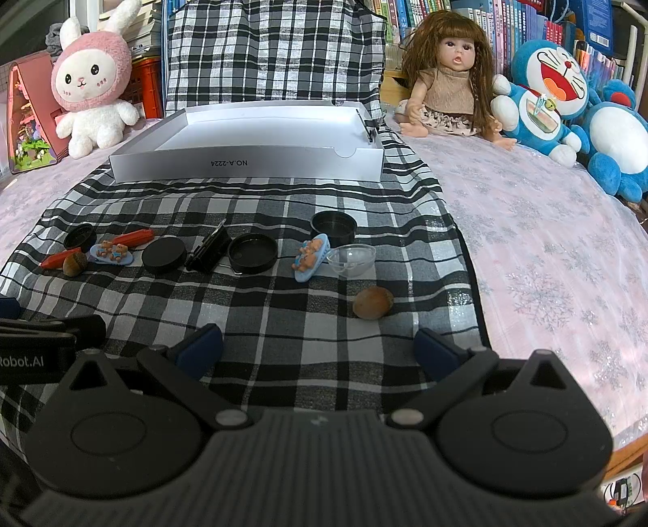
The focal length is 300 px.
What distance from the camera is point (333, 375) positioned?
0.442 ft

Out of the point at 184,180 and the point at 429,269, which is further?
the point at 184,180

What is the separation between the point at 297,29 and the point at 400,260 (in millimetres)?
467

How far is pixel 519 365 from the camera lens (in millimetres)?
72

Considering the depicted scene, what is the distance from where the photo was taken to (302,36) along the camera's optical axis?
1.400ft

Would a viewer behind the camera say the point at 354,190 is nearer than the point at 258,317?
No

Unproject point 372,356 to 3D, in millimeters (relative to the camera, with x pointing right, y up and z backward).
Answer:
(26, -49, -145)

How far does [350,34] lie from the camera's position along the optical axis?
0.418 m

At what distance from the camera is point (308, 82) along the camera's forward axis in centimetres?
45.9

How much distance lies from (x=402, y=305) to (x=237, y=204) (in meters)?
0.151

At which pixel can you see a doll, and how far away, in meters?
(450, 76), 0.402 meters

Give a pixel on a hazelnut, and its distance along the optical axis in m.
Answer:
(373, 308), 0.165 m

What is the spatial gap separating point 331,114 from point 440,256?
338mm

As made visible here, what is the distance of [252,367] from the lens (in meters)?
0.142

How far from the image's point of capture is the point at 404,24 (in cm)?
46.3

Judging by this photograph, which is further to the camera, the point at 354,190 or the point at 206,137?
the point at 206,137

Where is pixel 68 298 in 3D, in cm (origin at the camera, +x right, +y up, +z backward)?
(-18.6, -2.9, -16.4)

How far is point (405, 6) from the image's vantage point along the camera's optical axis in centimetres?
43.6

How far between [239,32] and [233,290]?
18.76 inches
